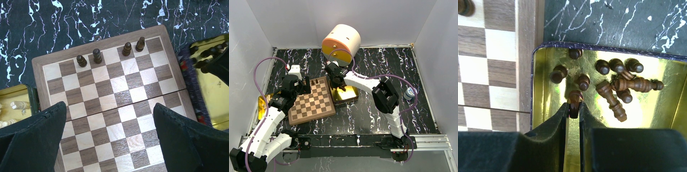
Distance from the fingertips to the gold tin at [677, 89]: 13.2 centimeters.
